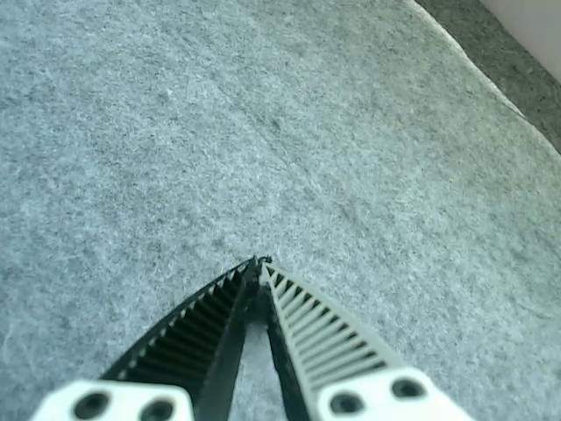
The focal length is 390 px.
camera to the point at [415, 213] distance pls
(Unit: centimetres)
23.4 centimetres
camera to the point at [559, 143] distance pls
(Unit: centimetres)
32.6 centimetres
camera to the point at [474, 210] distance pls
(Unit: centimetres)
25.4 centimetres
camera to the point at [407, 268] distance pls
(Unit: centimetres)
21.5 centimetres
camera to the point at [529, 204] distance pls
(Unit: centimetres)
27.8 centimetres
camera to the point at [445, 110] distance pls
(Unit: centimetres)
28.7 centimetres
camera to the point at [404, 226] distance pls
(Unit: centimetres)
22.7 centimetres
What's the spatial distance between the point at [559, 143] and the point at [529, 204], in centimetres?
9.0 centimetres
